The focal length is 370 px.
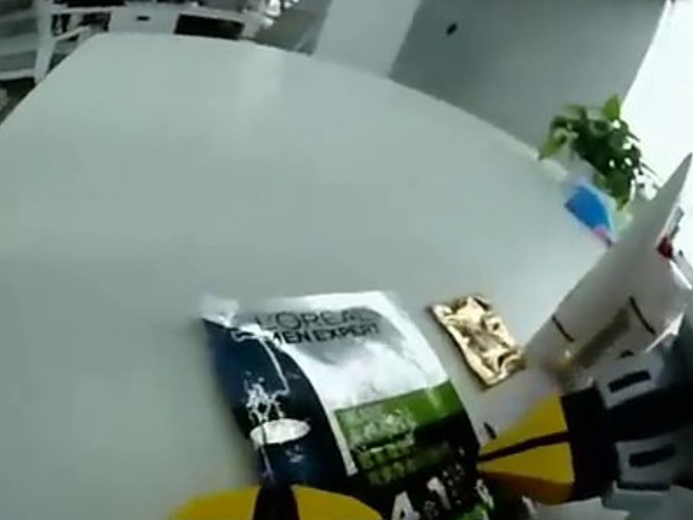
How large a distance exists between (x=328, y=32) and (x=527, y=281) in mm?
2763

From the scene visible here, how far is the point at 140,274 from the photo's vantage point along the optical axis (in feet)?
0.528

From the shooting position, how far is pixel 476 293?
270 millimetres

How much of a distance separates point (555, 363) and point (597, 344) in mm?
36

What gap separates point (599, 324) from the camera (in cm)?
20.7

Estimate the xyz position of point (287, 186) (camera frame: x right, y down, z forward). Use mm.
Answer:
(-43, -56, 277)

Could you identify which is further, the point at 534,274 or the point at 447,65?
the point at 447,65

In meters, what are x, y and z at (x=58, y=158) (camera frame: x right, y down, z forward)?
(-0.205, -0.087, 0.208)

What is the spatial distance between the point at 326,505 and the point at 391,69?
327.7 cm

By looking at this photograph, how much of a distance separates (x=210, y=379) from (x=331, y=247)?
12.4cm

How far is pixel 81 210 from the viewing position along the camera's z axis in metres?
0.177

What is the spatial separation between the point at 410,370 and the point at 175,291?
0.400ft

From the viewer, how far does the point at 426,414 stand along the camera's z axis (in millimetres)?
163

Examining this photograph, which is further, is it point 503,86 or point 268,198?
point 503,86

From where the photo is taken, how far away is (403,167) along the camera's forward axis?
41.9 cm

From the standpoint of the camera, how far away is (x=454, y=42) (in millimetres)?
2951

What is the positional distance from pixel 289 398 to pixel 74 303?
0.106 m

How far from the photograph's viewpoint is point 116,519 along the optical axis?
0.080 m

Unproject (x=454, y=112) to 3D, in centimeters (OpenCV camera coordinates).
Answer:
(36.2, -48.3, 111.6)

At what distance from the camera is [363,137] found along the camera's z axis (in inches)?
17.89

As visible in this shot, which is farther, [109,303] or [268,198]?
[268,198]

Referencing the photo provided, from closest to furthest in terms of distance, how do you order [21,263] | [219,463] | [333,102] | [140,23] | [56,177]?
[219,463]
[21,263]
[56,177]
[333,102]
[140,23]

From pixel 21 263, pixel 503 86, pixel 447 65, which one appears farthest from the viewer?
pixel 447 65
